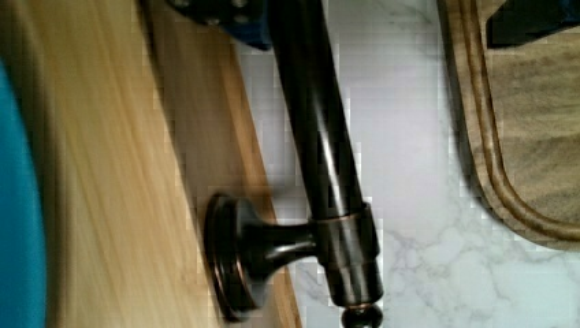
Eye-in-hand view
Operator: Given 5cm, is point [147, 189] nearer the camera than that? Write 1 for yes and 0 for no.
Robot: 0
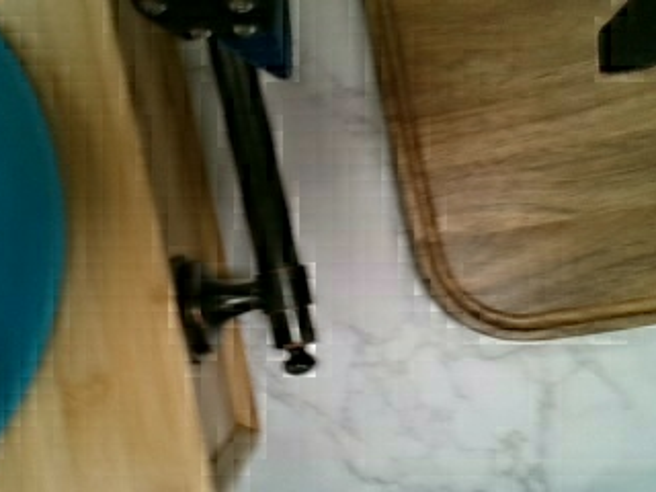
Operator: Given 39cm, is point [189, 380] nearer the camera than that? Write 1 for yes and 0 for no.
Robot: 1
